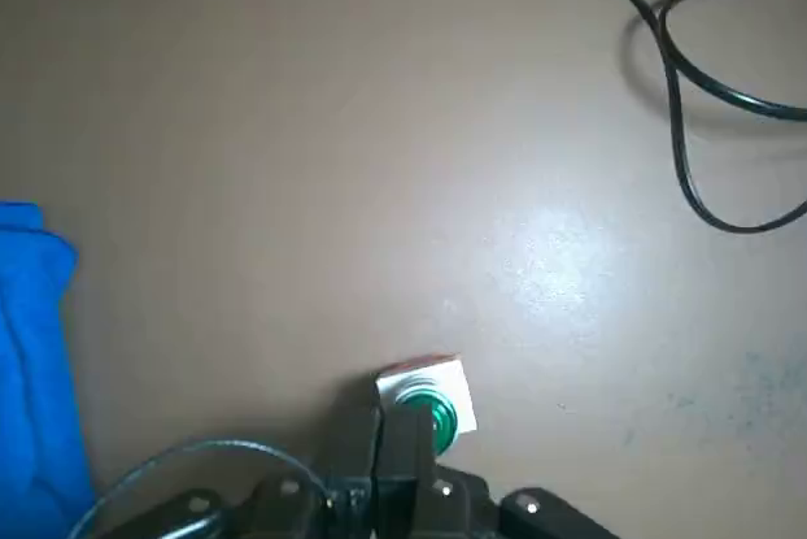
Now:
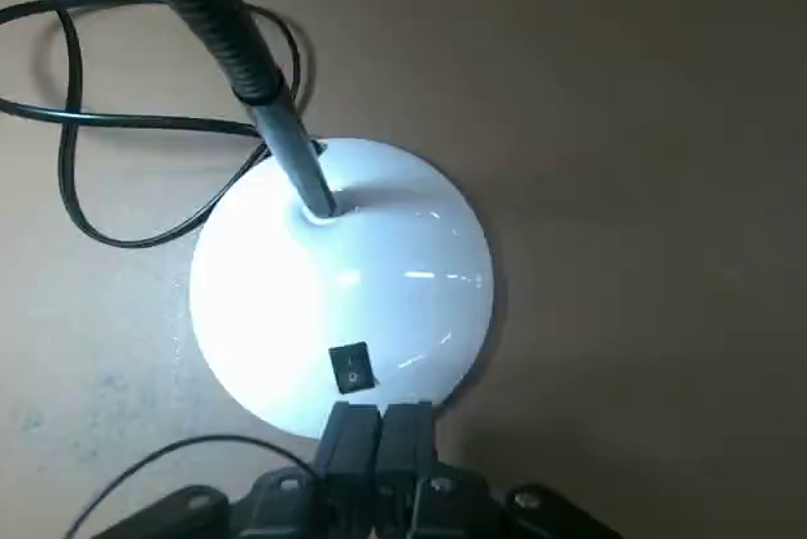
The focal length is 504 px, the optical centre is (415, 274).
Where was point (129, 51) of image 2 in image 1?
[711, 39]
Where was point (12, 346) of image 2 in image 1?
[657, 335]
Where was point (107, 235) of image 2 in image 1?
[722, 220]
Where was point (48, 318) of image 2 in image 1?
[685, 307]
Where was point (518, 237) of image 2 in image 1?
out of view
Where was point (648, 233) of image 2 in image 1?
out of view
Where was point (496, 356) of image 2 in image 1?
out of view
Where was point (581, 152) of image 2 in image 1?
out of view
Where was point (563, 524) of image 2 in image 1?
on the gripper
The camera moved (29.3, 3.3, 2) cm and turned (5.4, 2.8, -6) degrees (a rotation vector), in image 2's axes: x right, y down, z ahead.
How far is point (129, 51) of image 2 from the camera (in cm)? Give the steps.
Match in image 1: (711, 39)
Lens distortion: small
Corrected for the turn = (711, 39) rotated by (-5.4, -2.8, 6) degrees = (688, 128)
Disparity in x = 688 - 129 = 559 px
Pixels from centre = 688 - 415 = 273 px
Depth = (focal length * move right - pixels from centre * move ahead) / disparity = (504 * 29.3 - 273 * 2) / 559 = (14767.2 - 546) / 559 = 14221.2 / 559 = 25.4 cm
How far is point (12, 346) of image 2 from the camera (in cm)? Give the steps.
Match in image 1: (657, 335)
Lens distortion: small
Corrected for the turn = (657, 335) rotated by (-5.4, -2.8, 6) degrees = (621, 406)
Disparity in x = 621 - 12 = 609 px
Pixels from centre = 621 - 415 = 206 px
Depth = (focal length * move right - pixels from centre * move ahead) / disparity = (504 * 29.3 - 206 * 2) / 609 = (14767.2 - 412) / 609 = 14355.2 / 609 = 23.6 cm
